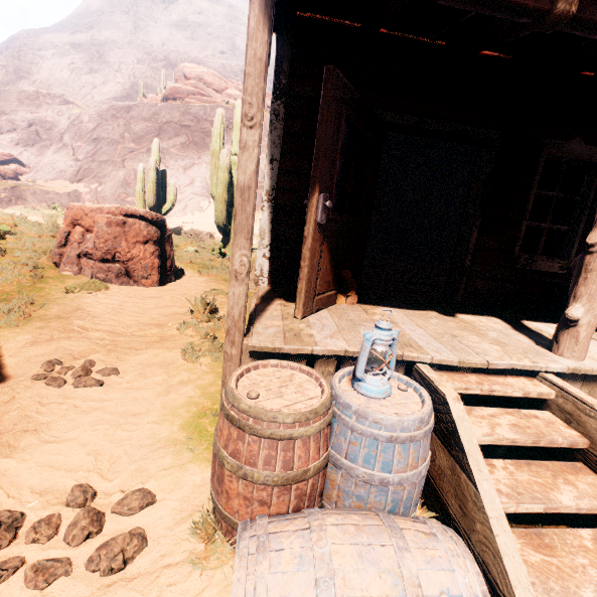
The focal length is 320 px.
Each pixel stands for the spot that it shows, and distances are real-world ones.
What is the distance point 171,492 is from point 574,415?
298 cm

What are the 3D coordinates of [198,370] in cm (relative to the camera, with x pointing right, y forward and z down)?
(-114, 372, 83)

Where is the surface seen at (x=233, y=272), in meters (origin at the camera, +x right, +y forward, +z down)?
(-0.49, 2.43, -0.20)

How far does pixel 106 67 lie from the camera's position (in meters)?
65.3

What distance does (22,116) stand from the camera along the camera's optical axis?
47080 millimetres

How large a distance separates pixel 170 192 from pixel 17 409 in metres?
11.0

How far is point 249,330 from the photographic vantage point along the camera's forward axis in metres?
2.82

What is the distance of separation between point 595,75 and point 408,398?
4966 mm

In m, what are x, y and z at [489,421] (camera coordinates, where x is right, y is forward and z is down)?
(1.44, 2.41, 0.92)

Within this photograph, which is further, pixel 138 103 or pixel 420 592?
pixel 138 103

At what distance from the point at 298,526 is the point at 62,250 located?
7.07 m

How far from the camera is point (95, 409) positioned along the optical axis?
114 inches

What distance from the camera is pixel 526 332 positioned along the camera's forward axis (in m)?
3.63

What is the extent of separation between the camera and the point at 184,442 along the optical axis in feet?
8.55

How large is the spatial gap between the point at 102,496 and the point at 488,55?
229 inches

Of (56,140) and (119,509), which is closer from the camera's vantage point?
(119,509)

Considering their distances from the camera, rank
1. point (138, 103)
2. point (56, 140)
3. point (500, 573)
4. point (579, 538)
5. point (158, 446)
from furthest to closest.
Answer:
1. point (56, 140)
2. point (138, 103)
3. point (158, 446)
4. point (579, 538)
5. point (500, 573)

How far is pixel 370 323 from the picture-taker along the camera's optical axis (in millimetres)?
3252

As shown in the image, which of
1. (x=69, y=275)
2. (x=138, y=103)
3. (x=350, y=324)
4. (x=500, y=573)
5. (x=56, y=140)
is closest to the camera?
(x=500, y=573)

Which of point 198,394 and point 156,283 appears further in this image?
point 156,283

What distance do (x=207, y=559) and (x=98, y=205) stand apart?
6705 mm

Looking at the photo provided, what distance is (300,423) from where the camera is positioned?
1.65 meters

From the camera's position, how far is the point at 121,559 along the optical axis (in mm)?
1701
